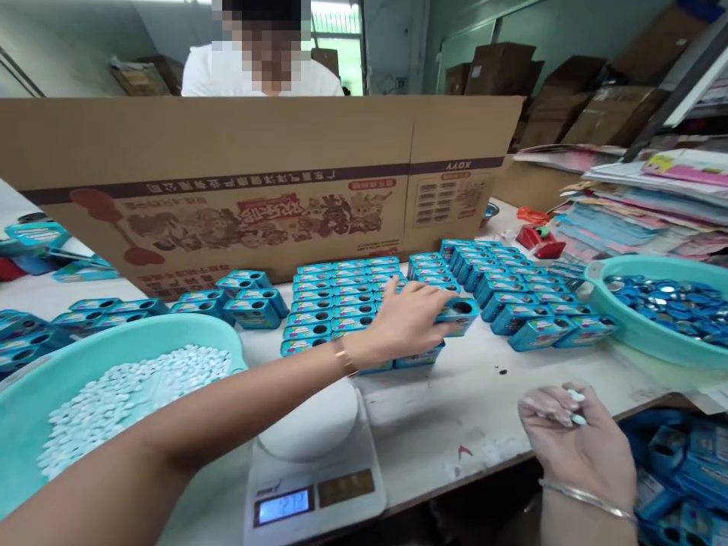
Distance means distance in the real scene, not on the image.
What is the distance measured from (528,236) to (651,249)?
26.7 centimetres

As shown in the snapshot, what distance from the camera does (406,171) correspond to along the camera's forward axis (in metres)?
0.528

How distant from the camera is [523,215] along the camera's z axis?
1.006 metres

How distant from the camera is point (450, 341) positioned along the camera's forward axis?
1.627 feet

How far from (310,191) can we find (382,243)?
0.261m

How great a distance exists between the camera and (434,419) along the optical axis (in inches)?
14.38

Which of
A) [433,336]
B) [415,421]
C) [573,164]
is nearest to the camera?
[433,336]

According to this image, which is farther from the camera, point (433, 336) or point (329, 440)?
point (329, 440)

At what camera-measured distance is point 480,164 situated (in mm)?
569

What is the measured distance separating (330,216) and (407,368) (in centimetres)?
46.2

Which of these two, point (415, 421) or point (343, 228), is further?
point (343, 228)

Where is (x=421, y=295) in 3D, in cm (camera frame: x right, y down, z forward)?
(6.9, 3.6, 28.0)

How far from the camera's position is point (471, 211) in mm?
680

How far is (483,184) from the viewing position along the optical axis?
1.999 ft

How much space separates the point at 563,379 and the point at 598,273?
0.944 feet

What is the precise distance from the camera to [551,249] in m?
0.654

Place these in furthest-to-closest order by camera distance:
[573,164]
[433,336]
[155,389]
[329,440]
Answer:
[573,164] > [155,389] > [329,440] > [433,336]

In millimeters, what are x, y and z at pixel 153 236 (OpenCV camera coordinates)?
(-438, -100, 520)

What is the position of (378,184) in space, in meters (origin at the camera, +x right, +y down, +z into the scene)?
(0.034, -0.263, 0.533)

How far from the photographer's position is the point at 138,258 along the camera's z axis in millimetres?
556

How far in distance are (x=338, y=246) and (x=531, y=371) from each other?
0.552m

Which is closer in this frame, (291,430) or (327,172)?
(291,430)

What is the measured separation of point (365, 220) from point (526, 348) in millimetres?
507
